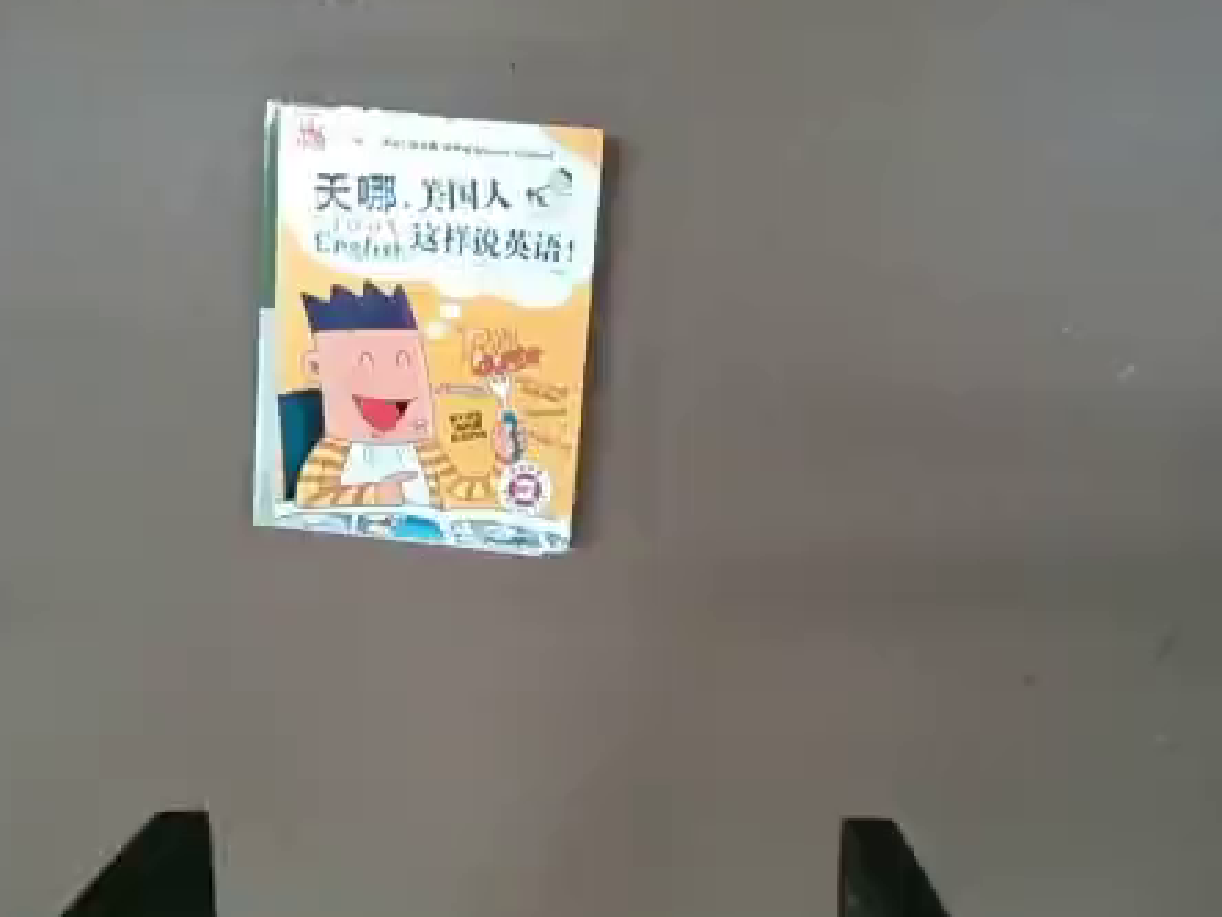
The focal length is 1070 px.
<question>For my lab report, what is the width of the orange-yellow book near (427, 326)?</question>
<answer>18.7 cm, roughly.</answer>
